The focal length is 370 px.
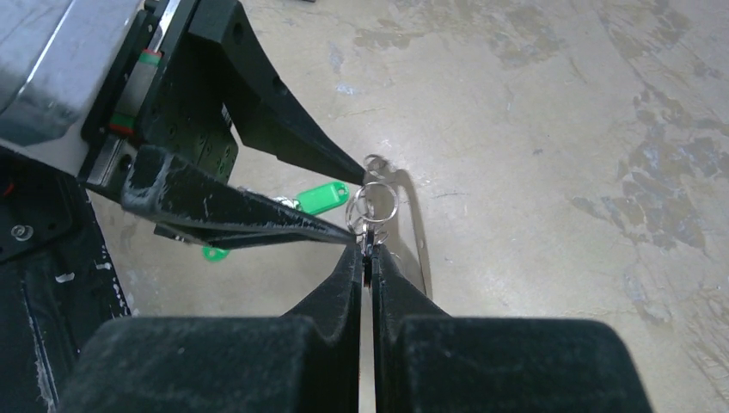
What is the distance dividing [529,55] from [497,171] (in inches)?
5.66

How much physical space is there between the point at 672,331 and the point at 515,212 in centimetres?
15.0

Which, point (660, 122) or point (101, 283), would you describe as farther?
point (660, 122)

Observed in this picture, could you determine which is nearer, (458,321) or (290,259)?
(458,321)

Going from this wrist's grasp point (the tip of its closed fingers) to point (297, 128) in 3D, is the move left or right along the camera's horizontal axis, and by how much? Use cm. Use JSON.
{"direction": "left", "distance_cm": 3.3}

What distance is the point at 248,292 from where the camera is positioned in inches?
11.58

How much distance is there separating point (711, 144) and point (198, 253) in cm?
47.8

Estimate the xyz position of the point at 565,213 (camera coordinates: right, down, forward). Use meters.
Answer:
(0.168, 0.001, 0.323)

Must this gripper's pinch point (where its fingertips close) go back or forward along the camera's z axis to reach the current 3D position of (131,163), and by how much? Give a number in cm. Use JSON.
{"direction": "back", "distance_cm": 2.5}

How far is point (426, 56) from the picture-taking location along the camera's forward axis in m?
0.380

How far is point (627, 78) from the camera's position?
1.235 feet

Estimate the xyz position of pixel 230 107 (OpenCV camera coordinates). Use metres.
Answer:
(-0.064, -0.048, 0.170)

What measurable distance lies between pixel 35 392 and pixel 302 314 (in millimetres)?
305

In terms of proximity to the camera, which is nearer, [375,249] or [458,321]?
[458,321]

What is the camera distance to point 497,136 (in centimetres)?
34.8

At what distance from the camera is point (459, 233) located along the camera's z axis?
1.032 ft

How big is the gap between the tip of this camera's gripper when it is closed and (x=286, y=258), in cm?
17.0

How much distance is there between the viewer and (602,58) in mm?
385

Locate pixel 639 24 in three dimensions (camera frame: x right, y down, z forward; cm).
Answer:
(29.3, -20.5, 40.3)

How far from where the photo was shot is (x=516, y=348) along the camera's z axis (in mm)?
32

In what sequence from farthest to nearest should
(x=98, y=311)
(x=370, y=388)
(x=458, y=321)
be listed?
(x=98, y=311), (x=370, y=388), (x=458, y=321)

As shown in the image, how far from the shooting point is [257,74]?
153 millimetres

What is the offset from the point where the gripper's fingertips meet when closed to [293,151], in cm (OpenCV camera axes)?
(-3.9, -4.8, 4.8)

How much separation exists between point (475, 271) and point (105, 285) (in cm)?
29.5

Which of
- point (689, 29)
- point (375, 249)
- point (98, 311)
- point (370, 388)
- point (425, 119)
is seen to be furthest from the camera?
point (689, 29)

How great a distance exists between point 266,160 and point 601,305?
306mm

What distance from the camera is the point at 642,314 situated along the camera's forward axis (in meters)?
0.294
